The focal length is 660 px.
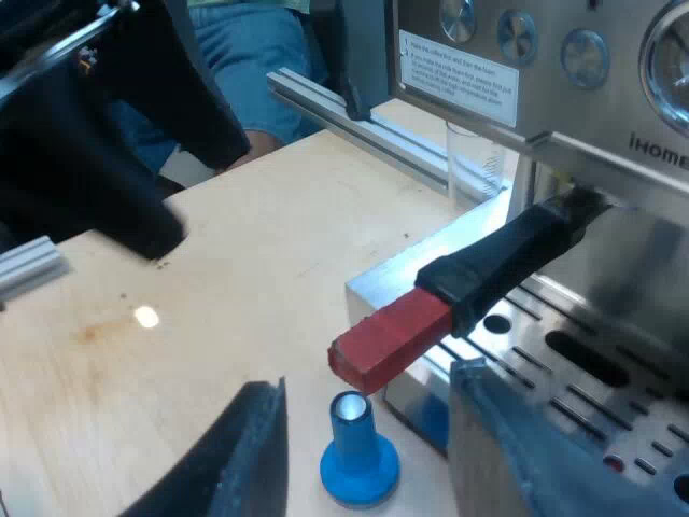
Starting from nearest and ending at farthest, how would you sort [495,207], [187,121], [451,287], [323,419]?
1. [451,287]
2. [187,121]
3. [323,419]
4. [495,207]

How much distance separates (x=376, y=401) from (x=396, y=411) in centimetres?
1.8

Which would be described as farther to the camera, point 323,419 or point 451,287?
point 323,419

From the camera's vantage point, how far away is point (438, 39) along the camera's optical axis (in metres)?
0.288

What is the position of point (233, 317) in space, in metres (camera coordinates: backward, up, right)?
(-0.546, -0.039, -0.100)

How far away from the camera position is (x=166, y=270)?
0.600 meters

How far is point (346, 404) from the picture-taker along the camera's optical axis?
0.380 meters

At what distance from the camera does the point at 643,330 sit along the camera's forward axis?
41.6cm

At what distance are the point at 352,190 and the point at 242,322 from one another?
0.679ft

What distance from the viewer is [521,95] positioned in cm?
26.6

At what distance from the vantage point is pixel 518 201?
456 mm

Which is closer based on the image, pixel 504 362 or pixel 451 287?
pixel 451 287

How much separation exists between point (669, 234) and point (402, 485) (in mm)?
217

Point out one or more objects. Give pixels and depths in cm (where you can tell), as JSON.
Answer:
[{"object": "machine", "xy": [602, 139], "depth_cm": 24.6}, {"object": "handle", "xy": [505, 259], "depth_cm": 26.8}, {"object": "blue tamper", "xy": [360, 459], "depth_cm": 39.1}, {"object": "glass", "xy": [473, 162]}]

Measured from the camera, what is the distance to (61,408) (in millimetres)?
486

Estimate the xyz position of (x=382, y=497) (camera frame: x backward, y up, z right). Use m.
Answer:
(-0.400, -0.137, 0.017)

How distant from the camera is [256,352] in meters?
0.513

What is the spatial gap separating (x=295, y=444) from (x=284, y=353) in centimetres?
8.4
